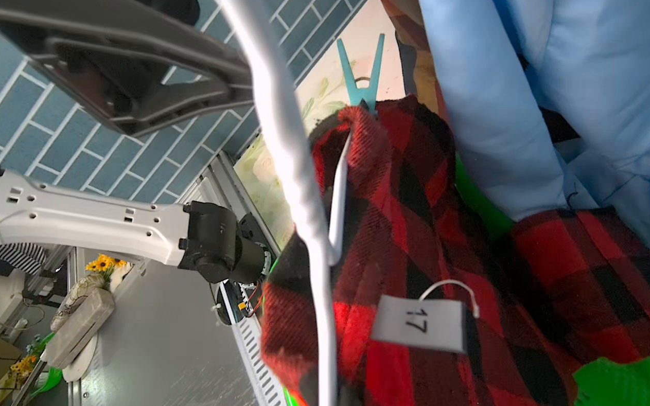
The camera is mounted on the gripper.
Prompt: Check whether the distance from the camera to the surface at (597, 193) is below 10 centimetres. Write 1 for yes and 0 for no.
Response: 0

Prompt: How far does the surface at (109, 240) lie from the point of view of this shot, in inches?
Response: The surface at (109, 240) sits about 14.9 inches away.

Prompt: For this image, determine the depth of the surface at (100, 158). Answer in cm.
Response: Maybe 62.9 centimetres.

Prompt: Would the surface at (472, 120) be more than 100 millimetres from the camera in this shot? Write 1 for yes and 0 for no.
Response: 1

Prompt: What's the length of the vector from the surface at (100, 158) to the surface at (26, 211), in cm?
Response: Close to 32.3 centimetres.

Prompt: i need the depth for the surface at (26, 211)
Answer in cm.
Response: Approximately 33.8 centimetres.

